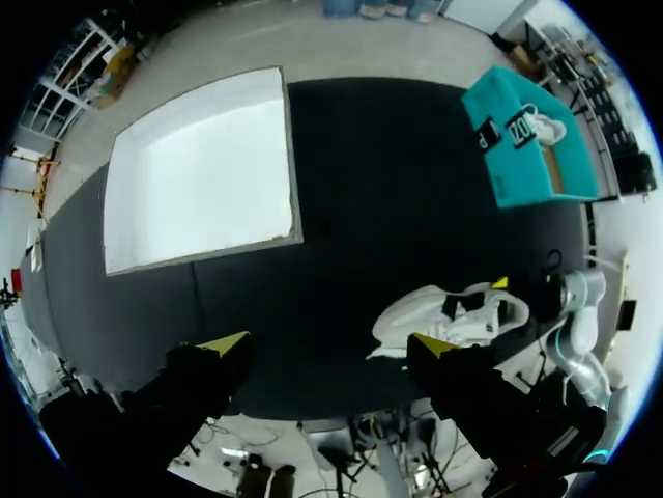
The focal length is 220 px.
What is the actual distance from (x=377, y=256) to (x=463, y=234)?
18.0 centimetres

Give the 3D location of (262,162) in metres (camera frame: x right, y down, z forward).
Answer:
(-0.120, -0.159, 0.340)

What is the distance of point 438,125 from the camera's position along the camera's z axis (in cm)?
35.4

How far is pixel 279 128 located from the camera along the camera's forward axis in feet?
1.113

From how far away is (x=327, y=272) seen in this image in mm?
354

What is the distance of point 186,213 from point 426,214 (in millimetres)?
434

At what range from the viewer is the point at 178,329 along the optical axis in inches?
13.56

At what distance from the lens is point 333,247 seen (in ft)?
1.157

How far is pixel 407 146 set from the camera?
13.88 inches

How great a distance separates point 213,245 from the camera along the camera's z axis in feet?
1.113

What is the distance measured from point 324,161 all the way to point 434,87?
1.092 feet

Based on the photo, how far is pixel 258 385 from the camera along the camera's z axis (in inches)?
14.05

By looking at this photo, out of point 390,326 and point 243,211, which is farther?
point 243,211

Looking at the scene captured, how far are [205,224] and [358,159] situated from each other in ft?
0.955

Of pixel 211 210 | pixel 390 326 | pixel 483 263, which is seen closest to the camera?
pixel 390 326

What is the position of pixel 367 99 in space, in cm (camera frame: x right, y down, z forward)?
(6.8, -30.4, 34.7)

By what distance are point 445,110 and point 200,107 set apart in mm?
504

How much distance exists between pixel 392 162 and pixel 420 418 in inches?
45.83

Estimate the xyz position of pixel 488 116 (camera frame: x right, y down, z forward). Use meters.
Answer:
(0.319, -0.282, 0.294)

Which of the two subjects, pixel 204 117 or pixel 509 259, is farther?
pixel 509 259

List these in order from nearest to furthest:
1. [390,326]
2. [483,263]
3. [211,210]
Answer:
[390,326] < [211,210] < [483,263]

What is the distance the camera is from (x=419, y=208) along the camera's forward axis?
0.357 m
